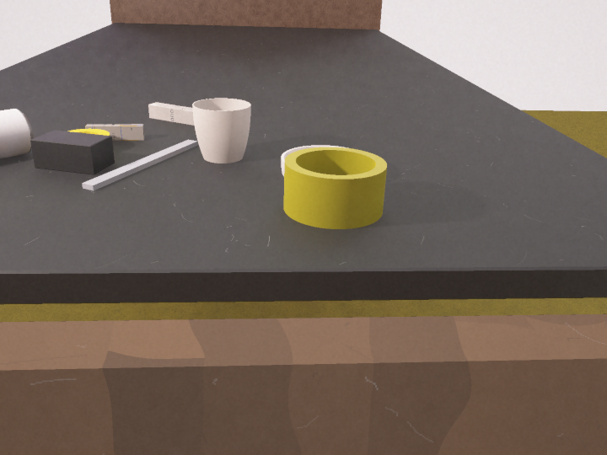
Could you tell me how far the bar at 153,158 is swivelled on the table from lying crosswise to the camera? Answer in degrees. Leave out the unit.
65
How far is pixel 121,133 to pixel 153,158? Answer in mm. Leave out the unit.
107
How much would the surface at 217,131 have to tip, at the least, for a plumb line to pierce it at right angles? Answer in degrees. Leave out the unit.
84
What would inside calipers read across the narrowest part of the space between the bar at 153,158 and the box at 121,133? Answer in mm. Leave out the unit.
57
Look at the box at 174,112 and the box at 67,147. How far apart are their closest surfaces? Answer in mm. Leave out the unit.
188
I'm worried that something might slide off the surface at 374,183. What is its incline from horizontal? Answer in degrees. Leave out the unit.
90
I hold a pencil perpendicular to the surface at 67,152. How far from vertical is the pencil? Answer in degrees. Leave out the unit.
90
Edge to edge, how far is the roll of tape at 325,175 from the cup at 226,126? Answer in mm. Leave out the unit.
116
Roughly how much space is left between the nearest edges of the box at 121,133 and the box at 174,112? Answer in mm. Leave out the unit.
89
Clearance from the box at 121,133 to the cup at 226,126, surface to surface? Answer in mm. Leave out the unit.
96
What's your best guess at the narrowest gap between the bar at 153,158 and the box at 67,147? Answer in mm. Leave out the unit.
18
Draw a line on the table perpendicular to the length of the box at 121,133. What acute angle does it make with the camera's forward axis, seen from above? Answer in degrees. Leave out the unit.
8
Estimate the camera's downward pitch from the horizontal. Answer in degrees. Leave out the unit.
25
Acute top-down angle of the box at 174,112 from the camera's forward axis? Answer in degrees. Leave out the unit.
65
